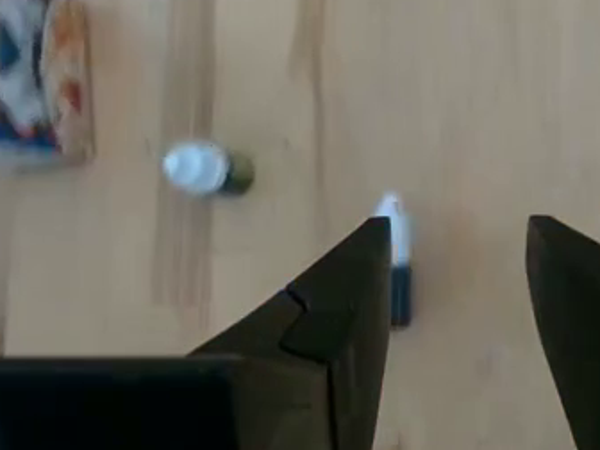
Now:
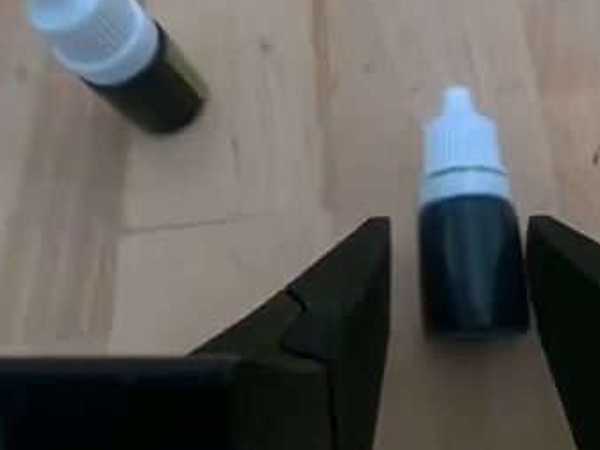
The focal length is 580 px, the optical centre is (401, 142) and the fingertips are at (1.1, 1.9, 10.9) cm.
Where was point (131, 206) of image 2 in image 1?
[215, 237]
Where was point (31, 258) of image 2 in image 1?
[167, 261]
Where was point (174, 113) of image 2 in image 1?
[237, 185]
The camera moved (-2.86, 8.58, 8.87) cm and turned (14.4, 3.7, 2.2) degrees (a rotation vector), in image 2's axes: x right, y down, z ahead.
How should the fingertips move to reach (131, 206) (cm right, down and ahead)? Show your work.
Match in image 1: (215, 237)
Lens distortion: small
With the camera's turn undone = (215, 237) rotated by (-14.4, -3.7, -2.2) degrees = (163, 410)
Shift in y = 410 - 206 = 204 px
Pixels from centre = 410 - 142 = 268 px
Depth = (focal length · move down - pixels from centre · move ahead) / shift = (580 · 8.58 - 268 · 8.87) / 204 = (4976.4 - 2377.16) / 204 = 2599.24 / 204 = 12.7 cm
Right of the camera = (x - centre x) · depth / focal length = (131 - 401) · 12.7 / 580 = -5.9 cm
Down from the camera = (y - centre y) · depth / focal length = (206 - 142) · 12.7 / 580 = 1.4 cm
From the fingertips = (right, down, depth) - fingertips = (-5.9, 1.4, 12.7) - (1.1, 1.9, 10.9) = (-7.0, -0.5, 1.8) cm
If I closed now, would that point be between the fingertips? no
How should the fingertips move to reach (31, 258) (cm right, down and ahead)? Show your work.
Match in image 1: (167, 261)
Lens distortion: small
With the camera's turn undone = (167, 261) rotated by (-14.4, -3.7, -2.2) degrees = (106, 443)
Shift in y = 443 - 258 = 185 px
Pixels from centre = 443 - 142 = 301 px
Depth = (focal length · move down - pixels from centre · move ahead) / shift = (580 · 8.58 - 301 · 8.87) / 185 = (4976.4 - 2669.87) / 185 = 2306.53 / 185 = 12.5 cm
Right of the camera = (x - centre x) · depth / focal length = (31 - 401) · 12.5 / 580 = -8.0 cm
Down from the camera = (y - centre y) · depth / focal length = (258 - 142) · 12.5 / 580 = 2.5 cm
From the fingertips = (right, down, depth) - fingertips = (-8.0, 2.5, 12.5) - (1.1, 1.9, 10.9) = (-9.1, 0.6, 1.6) cm
If I closed now, would that point be between the fingertips? no
